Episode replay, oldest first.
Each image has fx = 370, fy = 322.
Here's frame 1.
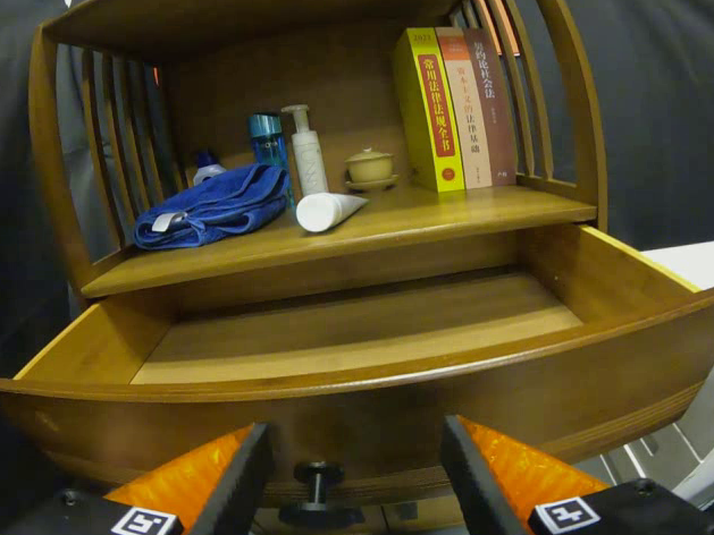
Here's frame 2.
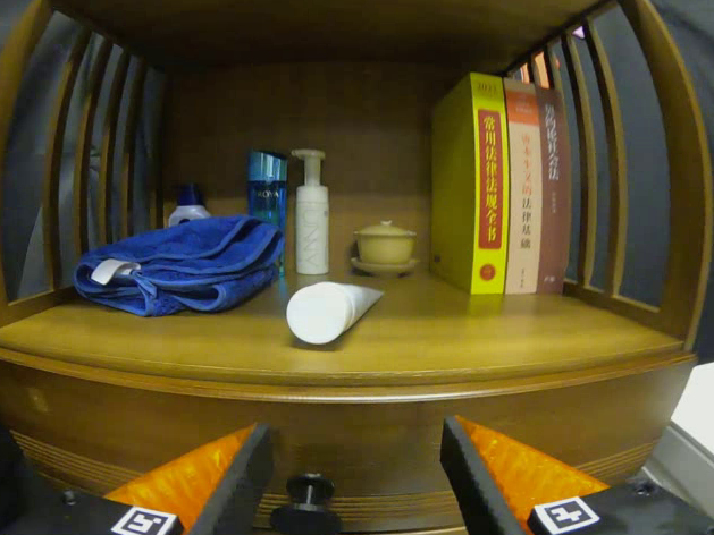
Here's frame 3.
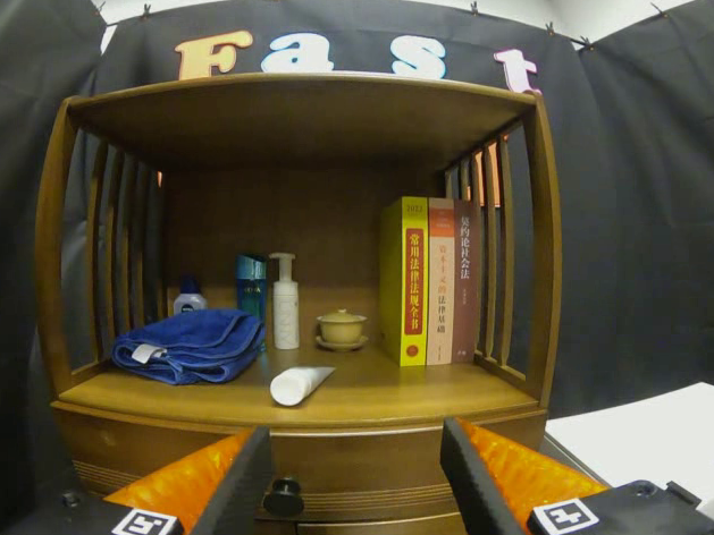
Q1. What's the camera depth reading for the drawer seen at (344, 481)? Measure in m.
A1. It's roughly 0.305m from the lens.

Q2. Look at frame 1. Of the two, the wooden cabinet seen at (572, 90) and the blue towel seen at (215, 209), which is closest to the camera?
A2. The wooden cabinet, by the look of it.

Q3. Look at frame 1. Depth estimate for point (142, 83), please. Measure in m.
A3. Its depth is about 0.480m.

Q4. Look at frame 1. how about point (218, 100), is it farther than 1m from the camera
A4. no

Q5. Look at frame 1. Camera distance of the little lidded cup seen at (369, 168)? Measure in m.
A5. 0.550m or so.

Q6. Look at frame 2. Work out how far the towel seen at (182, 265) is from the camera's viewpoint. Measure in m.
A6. It's about 0.284m away.

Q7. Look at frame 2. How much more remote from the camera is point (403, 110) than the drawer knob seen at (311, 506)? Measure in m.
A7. About 0.379m.

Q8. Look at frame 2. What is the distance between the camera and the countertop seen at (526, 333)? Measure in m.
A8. Approximately 0.240m.

